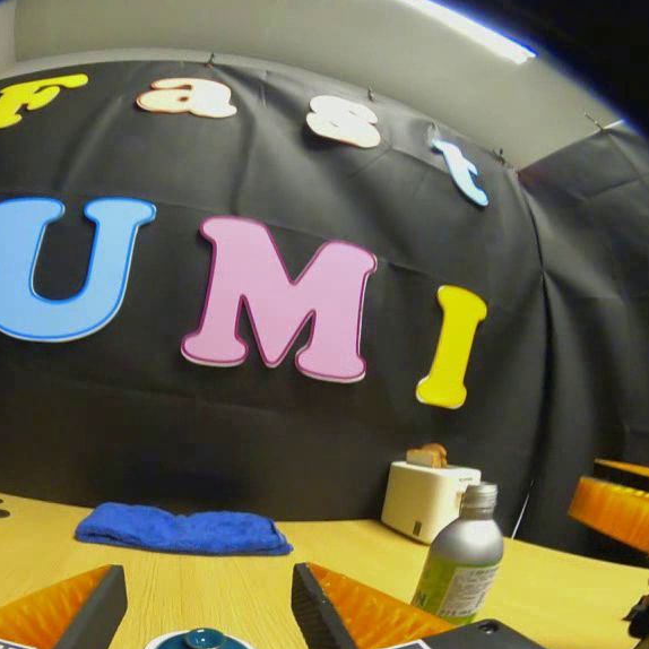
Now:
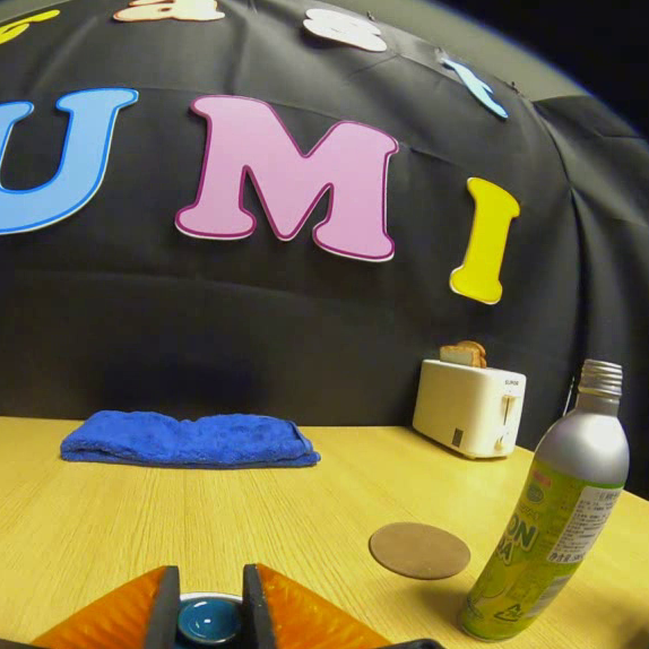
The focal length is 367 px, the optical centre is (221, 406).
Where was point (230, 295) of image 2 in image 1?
[223, 411]
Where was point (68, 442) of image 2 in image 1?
[82, 527]
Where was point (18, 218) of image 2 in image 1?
[48, 328]
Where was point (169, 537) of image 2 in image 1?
[167, 606]
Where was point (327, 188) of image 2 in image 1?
[310, 314]
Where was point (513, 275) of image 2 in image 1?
[478, 375]
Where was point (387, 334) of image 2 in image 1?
[357, 441]
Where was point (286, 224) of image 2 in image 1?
[273, 351]
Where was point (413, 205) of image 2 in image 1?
[386, 321]
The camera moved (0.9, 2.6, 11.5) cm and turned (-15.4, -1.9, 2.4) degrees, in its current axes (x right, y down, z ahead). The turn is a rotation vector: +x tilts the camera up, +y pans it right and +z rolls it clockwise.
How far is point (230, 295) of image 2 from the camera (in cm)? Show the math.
Match in image 1: (223, 411)
Lens distortion: too large to triangulate
Depth by eye ≈ 56.6 cm
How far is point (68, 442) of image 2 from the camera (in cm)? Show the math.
Match in image 1: (82, 527)
Lens distortion: too large to triangulate
Depth by eye ≈ 46.6 cm
